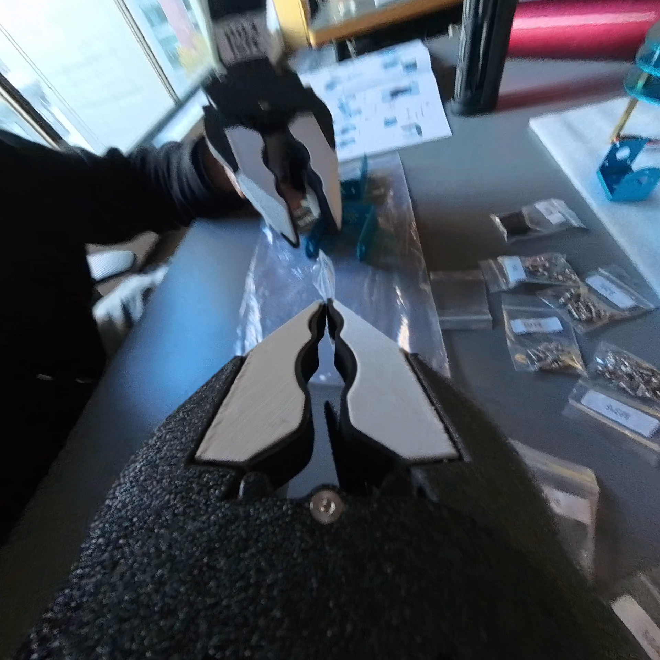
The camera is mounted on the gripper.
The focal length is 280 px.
Q: Is it the case that point x=15, y=51 is closer to the camera than point x=47, y=148? Yes or no?
A: No.
Q: Distance of point x=185, y=133 from the lens (centimetres)? No need to be exact. Write numbers in words.
A: Two hundred three centimetres.
Q: Give me the range from the camera to point x=552, y=406. Use centimetres. No need to be exact. Write numbers in words.
A: Sixteen centimetres.
Q: I'm wondering how far point x=185, y=133 is from point x=498, y=17. Use centimetres. No need to be exact. Write numbers in words.
A: Two hundred forty-one centimetres.
Q: Estimate the camera's range to point x=498, y=17. Use centimetres. No need to be exact. Write numbers in words.
A: Twenty-nine centimetres.
Q: Given point x=132, y=320 and point x=144, y=186, return the one closer to the camera.
A: Point x=144, y=186.
Q: Please estimate how far point x=144, y=186 lies from point x=132, y=320. Use centimetres. No need to be exact. Write numbers in words.
A: Twenty-eight centimetres.
Q: Say how far point x=47, y=148 is from point x=15, y=51. Use centimetres. No need to be exact. Write numbers in words.
A: Two hundred three centimetres.
